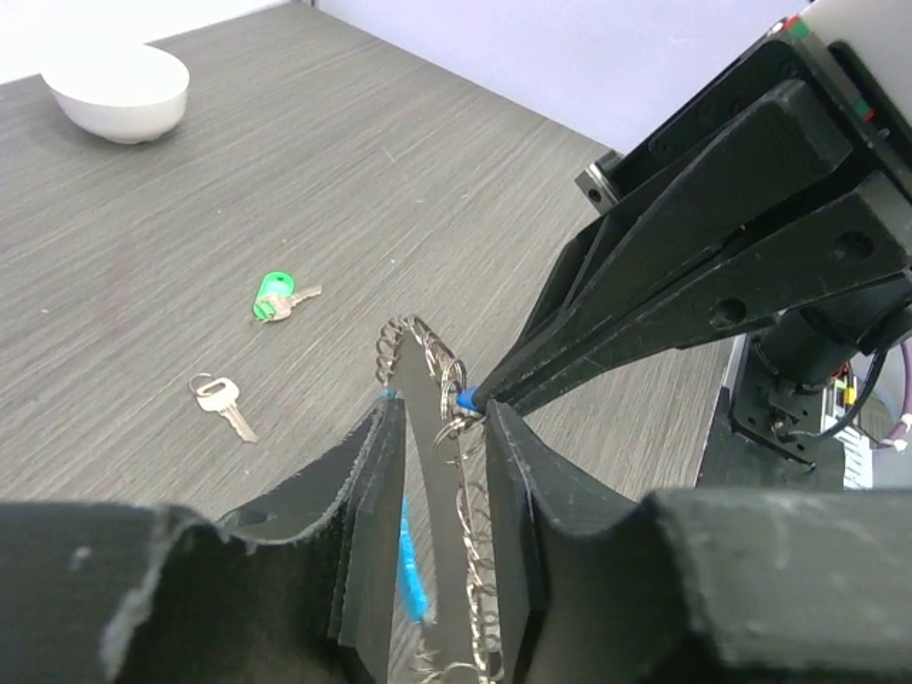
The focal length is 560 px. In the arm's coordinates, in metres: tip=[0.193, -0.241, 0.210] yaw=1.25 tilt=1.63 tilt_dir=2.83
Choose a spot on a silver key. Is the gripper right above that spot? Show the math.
Silver key: pixel (217, 398)
Where the gripper would land: (377, 632)
Error right in the image: about -0.113 m
Error up in the image: about 0.131 m
Image right, in the arm's axes = (cos(yaw), sin(yaw)) = (cos(1.25), sin(1.25)) = (0.315, 0.949)
Image up, in the arm's axes = (-sin(yaw), cos(yaw)) = (-0.949, 0.315)
Move = error right * image right + error up * image up = -0.113 * (0.315, 0.949) + 0.131 * (-0.949, 0.315) = (-0.160, -0.066) m
Target = tip + move = (0.193, -0.241) + (-0.160, -0.066) = (0.033, -0.307) m
Distance to move = sqrt((-0.160)^2 + (-0.066)^2) = 0.173 m
Lined up (within 0.02 m)? 0.173 >= 0.02, so no
